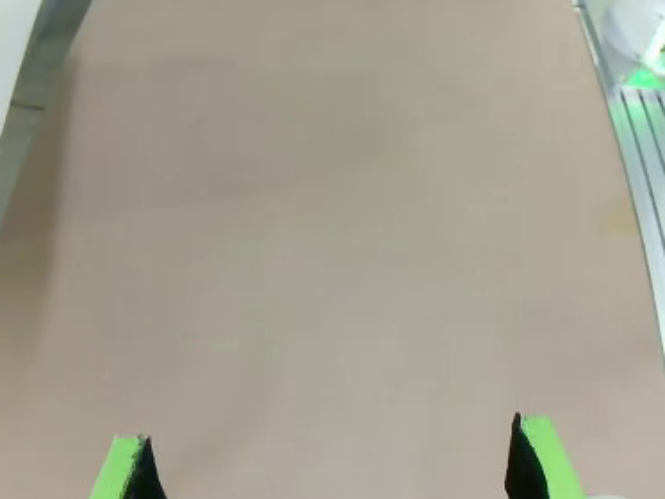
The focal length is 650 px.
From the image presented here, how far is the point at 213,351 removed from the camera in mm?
497

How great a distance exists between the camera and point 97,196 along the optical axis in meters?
0.583

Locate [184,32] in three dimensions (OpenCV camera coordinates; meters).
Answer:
(-0.168, -0.252, 0.707)

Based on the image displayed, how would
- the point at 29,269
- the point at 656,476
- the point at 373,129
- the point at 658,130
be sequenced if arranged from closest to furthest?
1. the point at 656,476
2. the point at 29,269
3. the point at 373,129
4. the point at 658,130

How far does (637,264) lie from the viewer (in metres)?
0.530

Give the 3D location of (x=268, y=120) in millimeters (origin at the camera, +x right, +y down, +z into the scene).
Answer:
(-62, -127, 626)

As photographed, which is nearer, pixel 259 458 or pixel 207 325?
pixel 259 458

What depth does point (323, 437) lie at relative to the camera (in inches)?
18.06

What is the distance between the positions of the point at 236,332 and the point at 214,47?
0.350 metres

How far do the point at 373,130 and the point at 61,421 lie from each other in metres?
0.385

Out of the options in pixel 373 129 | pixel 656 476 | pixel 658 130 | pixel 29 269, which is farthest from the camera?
pixel 658 130

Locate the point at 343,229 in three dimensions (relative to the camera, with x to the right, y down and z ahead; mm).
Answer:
(9, -18, 555)

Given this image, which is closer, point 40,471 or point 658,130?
point 40,471

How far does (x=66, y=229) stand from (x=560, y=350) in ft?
1.461

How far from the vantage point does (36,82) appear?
2.000 m

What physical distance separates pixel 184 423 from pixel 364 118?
334 mm

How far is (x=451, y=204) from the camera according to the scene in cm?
56.7

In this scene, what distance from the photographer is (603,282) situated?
522 millimetres

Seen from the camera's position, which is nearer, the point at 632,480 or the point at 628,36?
the point at 632,480

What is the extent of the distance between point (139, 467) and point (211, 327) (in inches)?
15.62

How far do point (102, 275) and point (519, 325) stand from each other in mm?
354

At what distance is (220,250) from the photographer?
21.53 inches

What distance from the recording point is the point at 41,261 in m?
0.546
